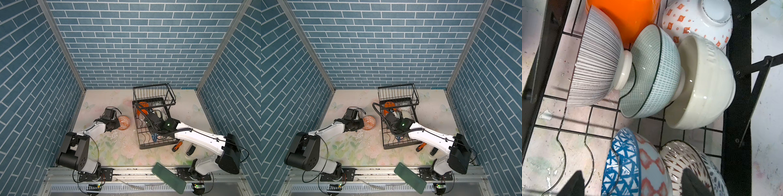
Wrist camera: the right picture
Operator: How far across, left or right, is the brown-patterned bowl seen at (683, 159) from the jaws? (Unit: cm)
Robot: 6.0 cm to the right
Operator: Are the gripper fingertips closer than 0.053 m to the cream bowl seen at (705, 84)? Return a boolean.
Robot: false
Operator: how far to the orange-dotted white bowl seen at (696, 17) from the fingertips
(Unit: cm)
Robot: 21.8 cm
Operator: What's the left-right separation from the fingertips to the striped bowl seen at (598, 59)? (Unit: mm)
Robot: 28 mm to the left
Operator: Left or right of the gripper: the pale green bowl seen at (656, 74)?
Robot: right
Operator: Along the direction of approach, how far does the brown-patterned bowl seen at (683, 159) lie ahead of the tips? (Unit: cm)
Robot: 6.5 cm
